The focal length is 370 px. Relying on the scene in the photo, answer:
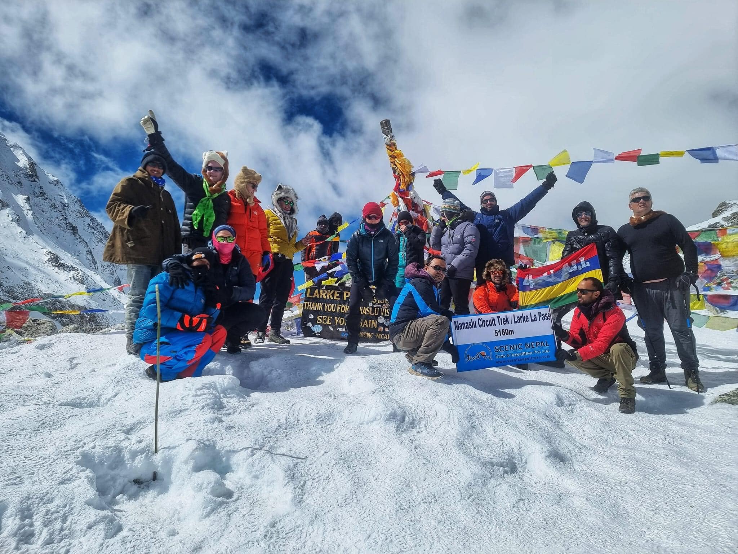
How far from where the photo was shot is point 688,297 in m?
4.12

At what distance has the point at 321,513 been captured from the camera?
1851 millimetres

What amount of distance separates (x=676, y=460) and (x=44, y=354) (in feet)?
19.3

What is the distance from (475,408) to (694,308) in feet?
22.8

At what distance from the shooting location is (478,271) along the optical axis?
17.4ft

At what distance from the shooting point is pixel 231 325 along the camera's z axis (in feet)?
12.5

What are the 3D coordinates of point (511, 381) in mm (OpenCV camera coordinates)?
(1503, 1098, 3945)

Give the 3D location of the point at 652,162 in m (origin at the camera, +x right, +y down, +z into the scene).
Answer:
(4.66, -1.89, 6.18)

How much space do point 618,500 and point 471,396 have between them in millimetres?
1257

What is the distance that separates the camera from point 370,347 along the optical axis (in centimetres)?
531

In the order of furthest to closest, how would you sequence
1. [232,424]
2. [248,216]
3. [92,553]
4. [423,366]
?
[248,216] > [423,366] > [232,424] > [92,553]

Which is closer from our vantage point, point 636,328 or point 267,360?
point 267,360

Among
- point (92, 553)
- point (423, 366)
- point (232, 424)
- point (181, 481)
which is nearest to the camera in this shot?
point (92, 553)

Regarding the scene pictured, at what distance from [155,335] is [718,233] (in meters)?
10.3

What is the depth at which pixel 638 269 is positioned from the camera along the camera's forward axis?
4.39 metres

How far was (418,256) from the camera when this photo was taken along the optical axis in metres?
5.39

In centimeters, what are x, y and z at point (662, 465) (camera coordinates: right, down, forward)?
(197, 127, 252)

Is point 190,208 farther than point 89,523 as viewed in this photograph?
Yes

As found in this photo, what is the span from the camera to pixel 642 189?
14.5 feet

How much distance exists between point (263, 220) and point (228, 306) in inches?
51.8

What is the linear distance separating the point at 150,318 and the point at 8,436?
1.24m

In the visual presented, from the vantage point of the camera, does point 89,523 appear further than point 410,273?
No

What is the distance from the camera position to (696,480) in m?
2.35
